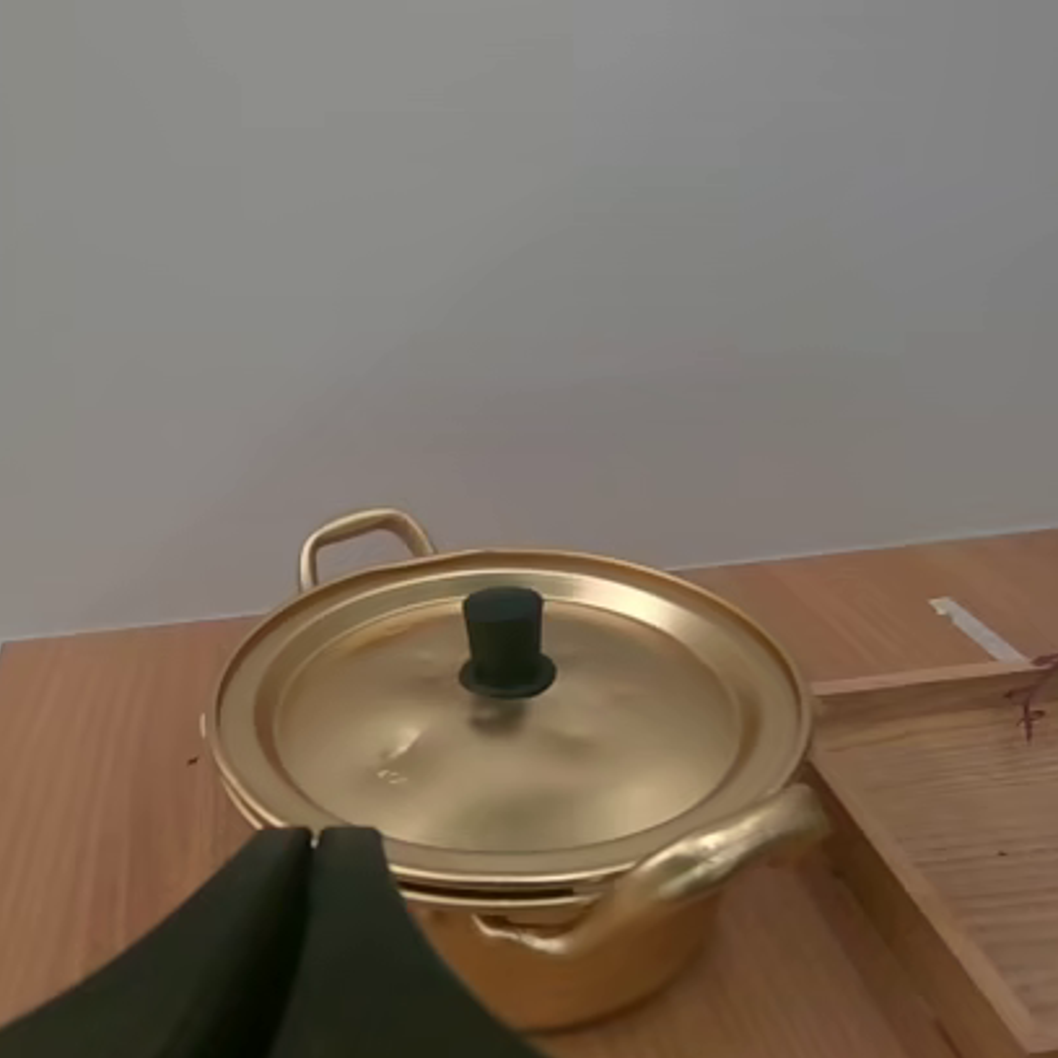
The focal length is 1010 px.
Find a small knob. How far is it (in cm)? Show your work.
Position in the image: (506, 644)
Opposite edges: (508, 587), (508, 698)
Apparent size = 698 - 587 = 111 px
Physical size: about 3.1 cm
Depth = focal length * physical size / apparent size = 1010 * 3.1 / 111 = 28.2 cm
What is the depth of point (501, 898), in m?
0.224
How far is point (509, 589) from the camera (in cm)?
28.5
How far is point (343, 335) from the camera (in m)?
0.434
